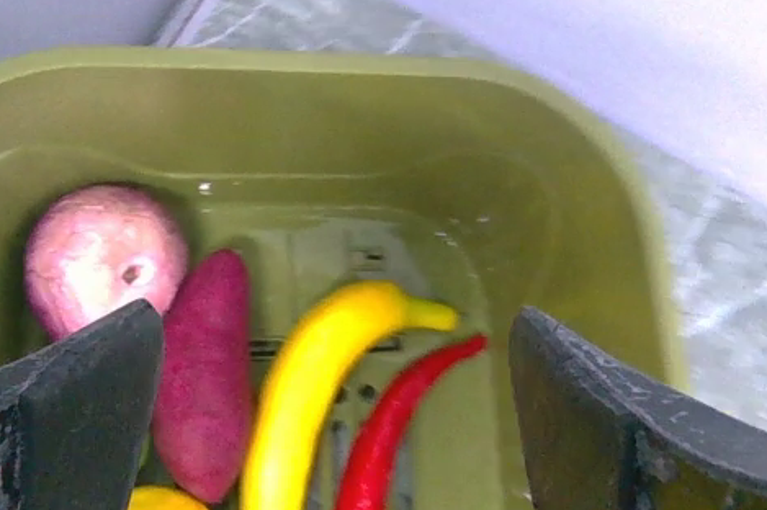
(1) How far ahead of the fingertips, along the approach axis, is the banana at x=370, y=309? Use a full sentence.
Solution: Ignoring sideways offset, the banana is ahead of the fingertips along the gripper's pointing direction by 11.0 centimeters.
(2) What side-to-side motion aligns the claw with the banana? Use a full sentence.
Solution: Measured left/right from the fingertips, the banana sits 0.9 centimeters right.
